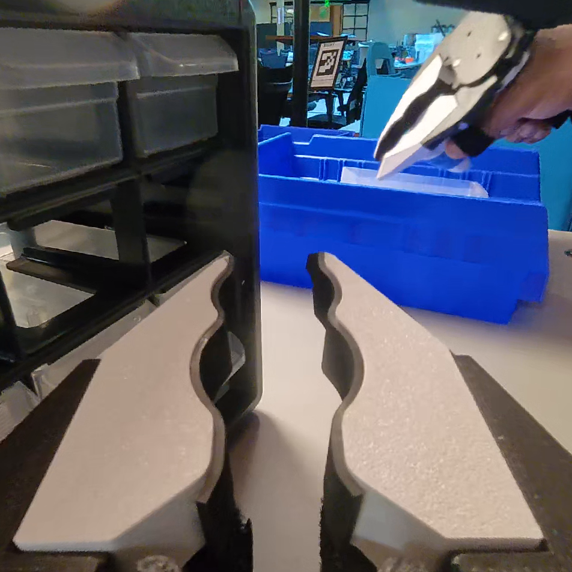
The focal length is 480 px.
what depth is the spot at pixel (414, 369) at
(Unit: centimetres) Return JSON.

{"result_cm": 9.1}

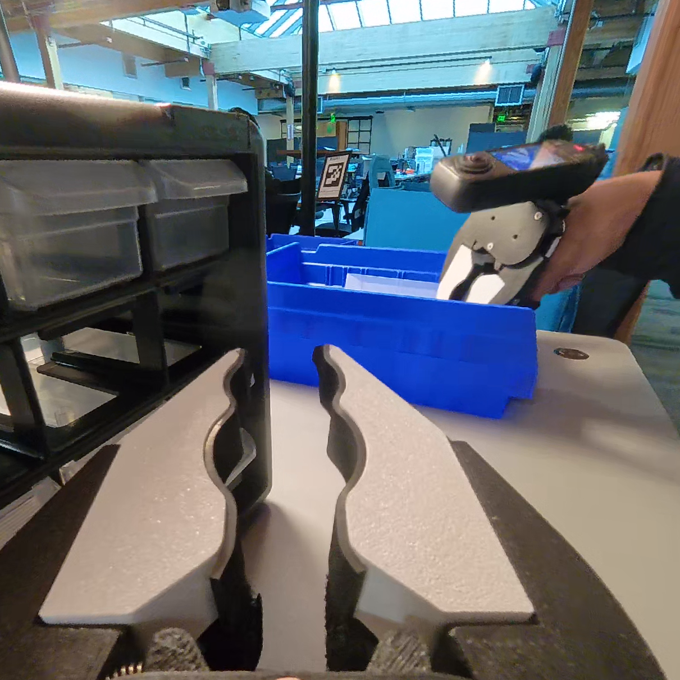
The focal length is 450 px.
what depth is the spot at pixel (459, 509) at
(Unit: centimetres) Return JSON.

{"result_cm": 7.9}

